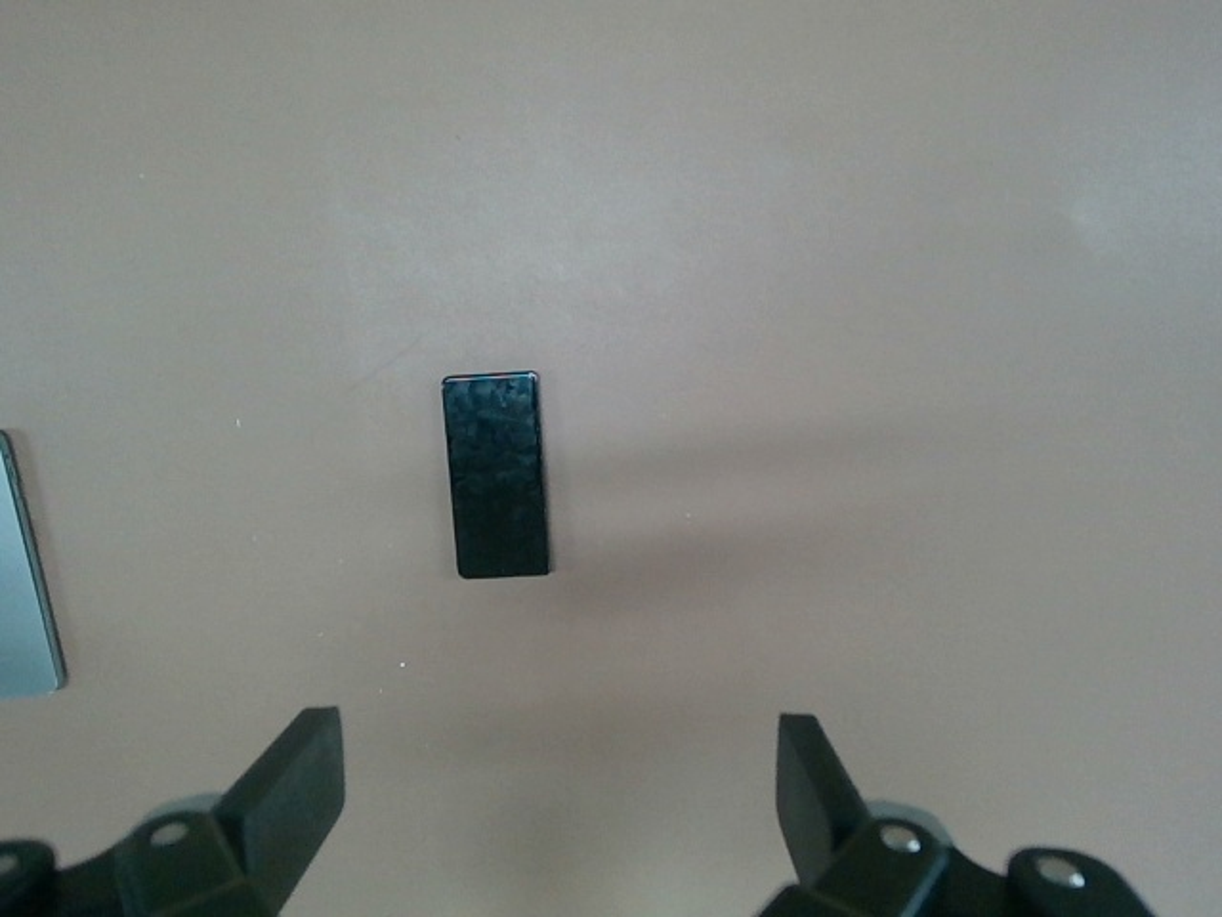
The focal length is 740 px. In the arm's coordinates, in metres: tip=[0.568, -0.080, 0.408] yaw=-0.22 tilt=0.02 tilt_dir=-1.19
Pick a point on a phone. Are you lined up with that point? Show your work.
Phone: pixel (493, 434)
Going straight down, the gripper lands at: (589, 466)
Error right in the image ~ -0.072 m
Error up in the image ~ 0.027 m
Image right, in the arm's axes = (cos(yaw), sin(yaw)) = (cos(-0.22), sin(-0.22)) = (0.976, -0.218)
Image up, in the arm's axes = (-sin(yaw), cos(yaw)) = (0.218, 0.976)
Move = error right * image right + error up * image up = -0.072 * (0.976, -0.218) + 0.027 * (0.218, 0.976) = (-0.064, 0.042) m
Goal = tip + move = (0.568, -0.080) + (-0.064, 0.042) = (0.504, -0.038) m
Length of the move = sqrt((-0.064)**2 + 0.042**2) = 0.077 m
Lined up (within 0.02 m)? 0.077 >= 0.02, so no
